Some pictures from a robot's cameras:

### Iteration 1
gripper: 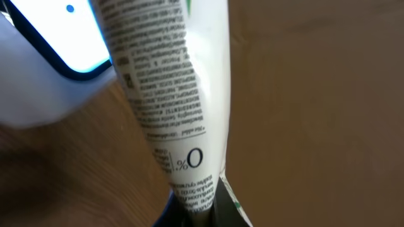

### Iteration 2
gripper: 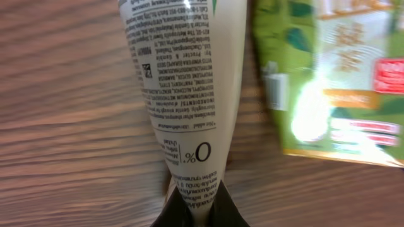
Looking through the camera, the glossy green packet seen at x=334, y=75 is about 0.097 m away.
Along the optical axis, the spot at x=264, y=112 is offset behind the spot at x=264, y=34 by 0.033 m.
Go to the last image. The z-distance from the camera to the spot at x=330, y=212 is 0.167 m.
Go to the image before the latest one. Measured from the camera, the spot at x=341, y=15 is 0.176 m away.
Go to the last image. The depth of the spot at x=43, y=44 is 0.124 m.
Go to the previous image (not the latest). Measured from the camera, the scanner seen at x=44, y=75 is 0.110 m away.
